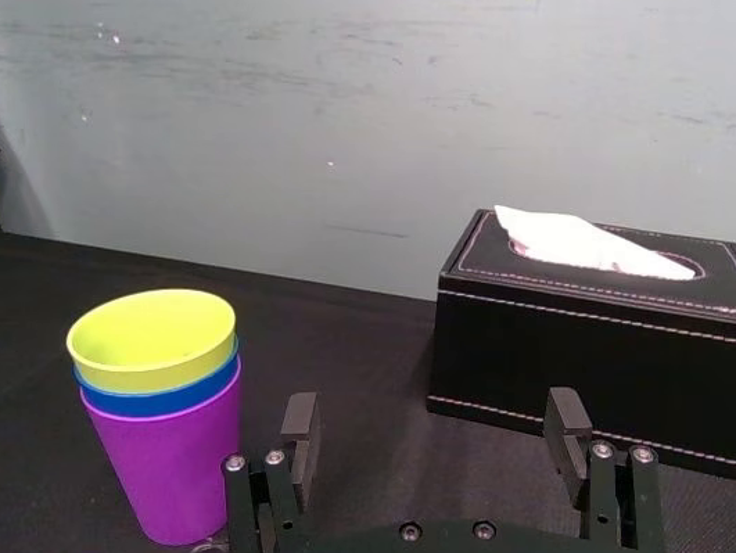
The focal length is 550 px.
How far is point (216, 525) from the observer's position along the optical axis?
0.253m

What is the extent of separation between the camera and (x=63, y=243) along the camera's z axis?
0.576 meters

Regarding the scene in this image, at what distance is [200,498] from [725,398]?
10.24 inches

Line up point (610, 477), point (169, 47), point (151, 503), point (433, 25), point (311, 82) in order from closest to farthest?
1. point (610, 477)
2. point (151, 503)
3. point (433, 25)
4. point (311, 82)
5. point (169, 47)

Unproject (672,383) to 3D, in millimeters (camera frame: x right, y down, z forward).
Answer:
(159, 56, 274)

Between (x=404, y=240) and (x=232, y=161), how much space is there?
0.890 ft

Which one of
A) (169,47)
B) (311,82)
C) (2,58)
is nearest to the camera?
(311,82)

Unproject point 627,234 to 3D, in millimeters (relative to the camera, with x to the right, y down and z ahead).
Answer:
(176, -28, 362)

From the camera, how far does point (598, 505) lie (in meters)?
0.139

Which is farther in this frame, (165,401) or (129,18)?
(129,18)

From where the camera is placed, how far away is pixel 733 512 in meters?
0.265

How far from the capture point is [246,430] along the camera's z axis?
1.056 ft

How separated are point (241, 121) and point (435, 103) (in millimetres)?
273

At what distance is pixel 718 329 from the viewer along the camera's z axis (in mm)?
254

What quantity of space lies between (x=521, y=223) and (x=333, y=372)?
16.0 cm

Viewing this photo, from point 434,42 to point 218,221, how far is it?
0.413 metres

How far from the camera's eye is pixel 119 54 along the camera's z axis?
31.02 inches

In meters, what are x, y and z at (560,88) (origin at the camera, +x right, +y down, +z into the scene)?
(0.215, -0.210, 0.602)

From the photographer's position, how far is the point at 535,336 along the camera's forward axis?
0.954 feet

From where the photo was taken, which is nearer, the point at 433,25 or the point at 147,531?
the point at 147,531

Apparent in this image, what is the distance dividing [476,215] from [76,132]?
28.90 inches

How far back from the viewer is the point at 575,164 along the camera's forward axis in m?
0.628

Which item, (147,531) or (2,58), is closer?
(147,531)
